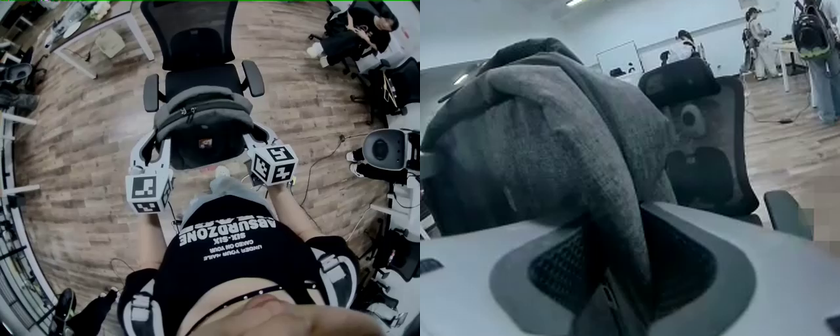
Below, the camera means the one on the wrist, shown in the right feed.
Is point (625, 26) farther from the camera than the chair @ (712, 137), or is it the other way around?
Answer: Point (625, 26)
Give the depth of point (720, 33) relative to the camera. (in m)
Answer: Approximately 3.921 m
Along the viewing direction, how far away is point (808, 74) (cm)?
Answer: Approximately 276.3 cm
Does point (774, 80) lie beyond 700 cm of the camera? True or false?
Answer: False
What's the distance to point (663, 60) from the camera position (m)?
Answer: Approximately 3.088 m
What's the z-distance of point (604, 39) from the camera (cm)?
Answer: Approximately 487.8 cm
